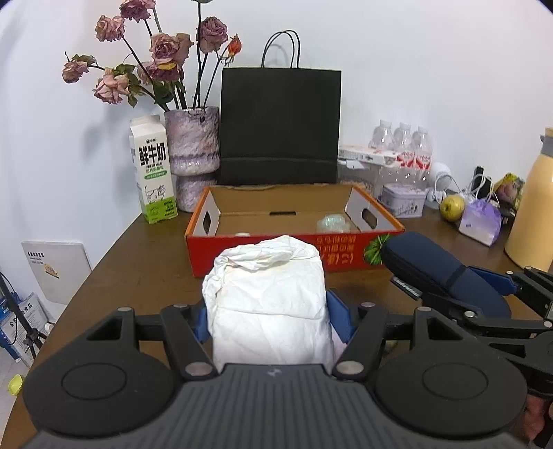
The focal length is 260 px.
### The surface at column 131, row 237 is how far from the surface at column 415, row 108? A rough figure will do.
78 centimeters

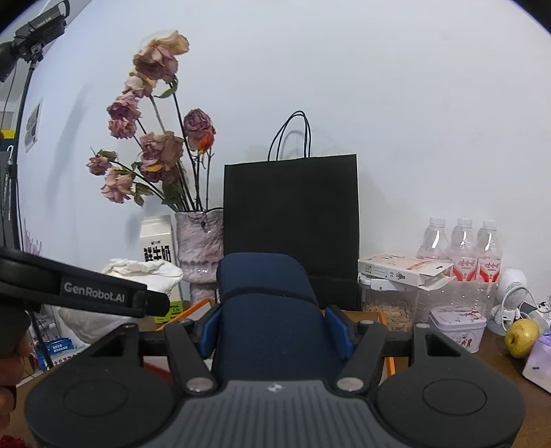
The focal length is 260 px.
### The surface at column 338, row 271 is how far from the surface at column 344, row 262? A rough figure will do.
2 centimeters

